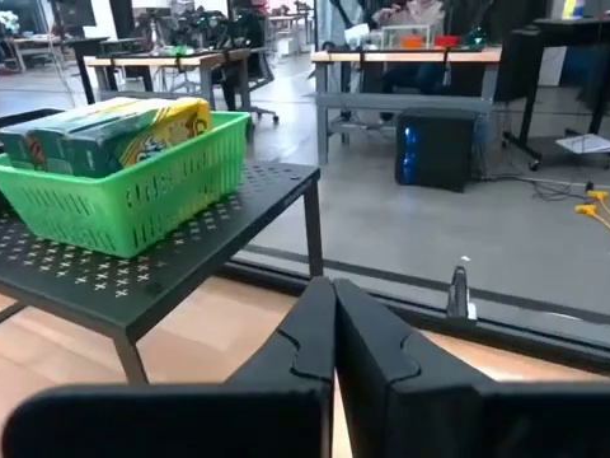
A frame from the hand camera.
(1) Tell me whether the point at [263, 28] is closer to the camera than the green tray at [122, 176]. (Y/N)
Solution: N
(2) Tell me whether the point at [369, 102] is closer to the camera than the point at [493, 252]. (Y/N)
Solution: N
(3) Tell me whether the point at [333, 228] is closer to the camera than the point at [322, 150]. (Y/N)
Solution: Y
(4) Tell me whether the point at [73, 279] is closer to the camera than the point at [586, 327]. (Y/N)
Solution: Y
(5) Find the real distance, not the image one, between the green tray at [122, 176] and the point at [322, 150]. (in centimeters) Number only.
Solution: 310
